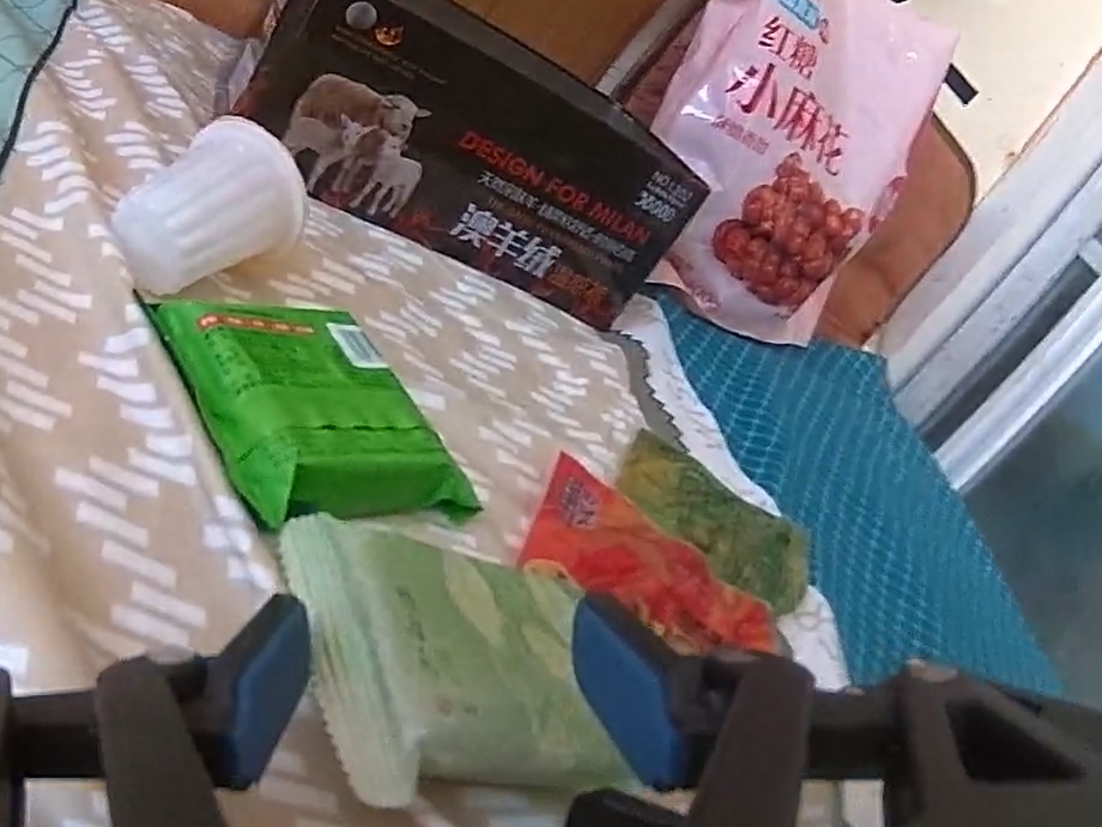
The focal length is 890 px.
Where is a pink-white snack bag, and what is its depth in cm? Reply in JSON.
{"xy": [801, 94], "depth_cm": 43.7}
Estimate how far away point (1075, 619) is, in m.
0.553
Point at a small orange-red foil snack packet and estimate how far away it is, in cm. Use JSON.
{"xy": [588, 532], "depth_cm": 26.1}
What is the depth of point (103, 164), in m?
0.259
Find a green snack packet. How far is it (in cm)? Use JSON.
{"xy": [309, 418], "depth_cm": 20.2}
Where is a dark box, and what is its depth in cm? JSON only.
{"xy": [409, 110], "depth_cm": 32.0}
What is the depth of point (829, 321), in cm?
71.3
